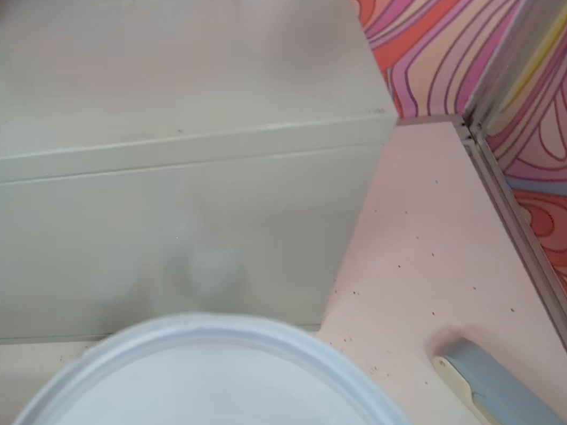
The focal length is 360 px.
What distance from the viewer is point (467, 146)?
2.276ft

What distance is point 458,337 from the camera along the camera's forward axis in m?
0.500

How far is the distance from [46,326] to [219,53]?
0.391 meters

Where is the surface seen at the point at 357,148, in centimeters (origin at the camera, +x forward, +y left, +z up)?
(21.7, -3.9, 3.4)

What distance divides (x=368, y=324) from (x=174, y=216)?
33.9 centimetres

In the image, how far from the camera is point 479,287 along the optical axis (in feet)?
1.763

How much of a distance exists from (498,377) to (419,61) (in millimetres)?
446

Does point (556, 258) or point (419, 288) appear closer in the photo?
point (419, 288)

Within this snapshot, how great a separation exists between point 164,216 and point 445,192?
0.496m

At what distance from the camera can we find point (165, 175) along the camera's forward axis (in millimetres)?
212

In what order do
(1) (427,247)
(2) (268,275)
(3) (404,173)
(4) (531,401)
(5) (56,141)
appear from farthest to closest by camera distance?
(3) (404,173)
(1) (427,247)
(4) (531,401)
(2) (268,275)
(5) (56,141)

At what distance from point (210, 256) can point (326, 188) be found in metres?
0.118

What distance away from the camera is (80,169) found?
0.195 meters

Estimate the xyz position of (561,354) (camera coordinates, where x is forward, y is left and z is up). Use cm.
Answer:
(49.9, -31.1, -15.3)

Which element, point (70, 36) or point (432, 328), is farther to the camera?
point (432, 328)

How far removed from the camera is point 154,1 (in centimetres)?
26.5

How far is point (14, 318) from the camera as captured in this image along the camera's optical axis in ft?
1.234

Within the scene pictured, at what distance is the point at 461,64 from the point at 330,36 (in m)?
0.505

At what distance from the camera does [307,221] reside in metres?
0.275

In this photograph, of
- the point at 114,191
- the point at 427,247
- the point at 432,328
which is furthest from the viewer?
the point at 427,247

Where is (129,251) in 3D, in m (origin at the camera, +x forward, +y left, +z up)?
(0.280, 0.129, -0.031)

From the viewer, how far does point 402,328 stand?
1.645 ft

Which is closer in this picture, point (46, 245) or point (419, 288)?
point (46, 245)
